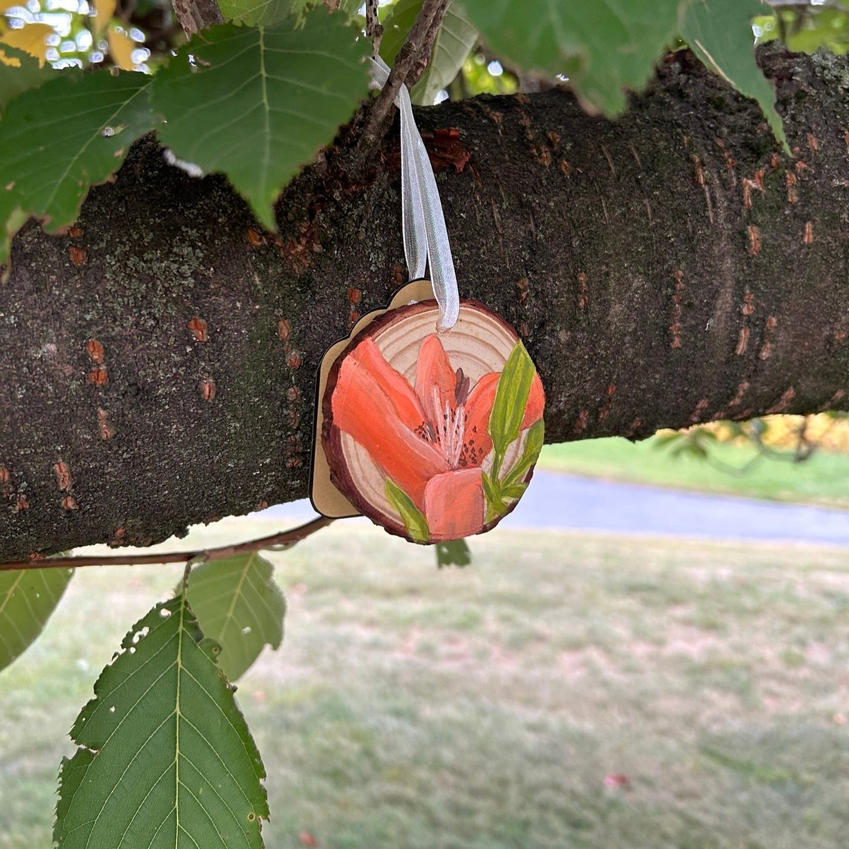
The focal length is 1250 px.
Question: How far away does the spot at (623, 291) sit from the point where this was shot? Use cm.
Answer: approximately 47.7cm

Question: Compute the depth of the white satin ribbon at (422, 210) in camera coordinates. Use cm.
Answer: approximately 42.2cm

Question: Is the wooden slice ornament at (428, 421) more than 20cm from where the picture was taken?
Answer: yes

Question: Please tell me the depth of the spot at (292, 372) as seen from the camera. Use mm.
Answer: approximately 421mm

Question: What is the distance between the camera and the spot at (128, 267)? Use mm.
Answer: approximately 391mm

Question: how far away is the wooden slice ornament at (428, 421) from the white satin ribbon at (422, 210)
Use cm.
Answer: approximately 7.6cm

